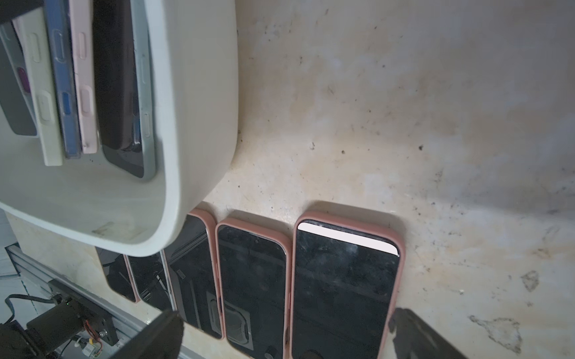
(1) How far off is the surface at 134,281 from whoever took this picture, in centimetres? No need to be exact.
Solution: Looks like 29 centimetres.
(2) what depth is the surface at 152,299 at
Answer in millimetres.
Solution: Estimated at 286 millimetres.
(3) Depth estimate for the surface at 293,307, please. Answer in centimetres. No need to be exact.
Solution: 18 centimetres, roughly.
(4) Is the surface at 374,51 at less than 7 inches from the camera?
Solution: yes
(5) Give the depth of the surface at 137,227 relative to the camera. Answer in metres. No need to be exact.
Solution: The surface at 137,227 sits about 0.15 metres away.
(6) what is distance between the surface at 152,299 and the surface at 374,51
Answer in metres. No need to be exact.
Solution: Roughly 0.34 metres.
